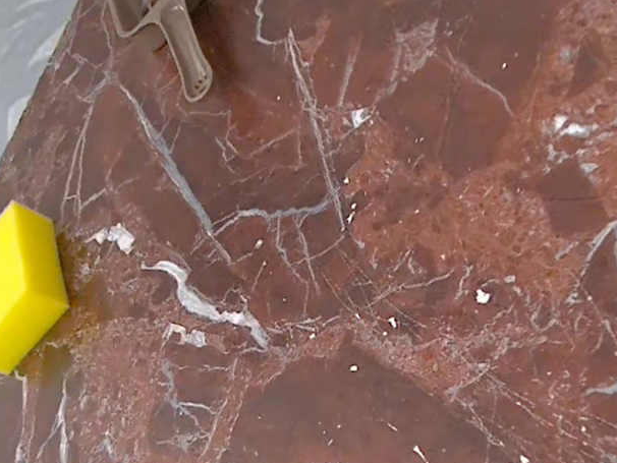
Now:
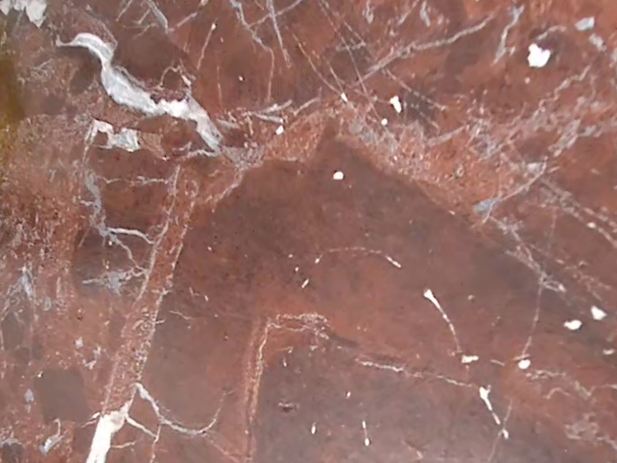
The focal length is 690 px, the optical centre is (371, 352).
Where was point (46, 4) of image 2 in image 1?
[134, 238]
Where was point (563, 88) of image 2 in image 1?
[498, 317]
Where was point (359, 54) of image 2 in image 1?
[368, 288]
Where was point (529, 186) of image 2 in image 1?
[479, 378]
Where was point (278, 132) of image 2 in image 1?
[311, 337]
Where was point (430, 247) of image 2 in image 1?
[416, 417]
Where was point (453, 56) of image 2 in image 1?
[429, 293]
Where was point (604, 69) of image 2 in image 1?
[522, 307]
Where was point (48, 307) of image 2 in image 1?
[126, 462]
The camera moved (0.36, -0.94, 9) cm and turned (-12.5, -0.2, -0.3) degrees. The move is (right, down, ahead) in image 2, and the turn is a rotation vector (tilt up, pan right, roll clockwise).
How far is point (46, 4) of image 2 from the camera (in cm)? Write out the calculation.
Match in image 1: (134, 238)
Lens distortion: small, but non-square pixels can throw off triangulation
Estimated depth ≈ 31.6 cm
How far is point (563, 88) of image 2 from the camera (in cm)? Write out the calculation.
Match in image 1: (498, 317)
Lens distortion: small, but non-square pixels can throw off triangulation
Estimated depth ≈ 17.0 cm
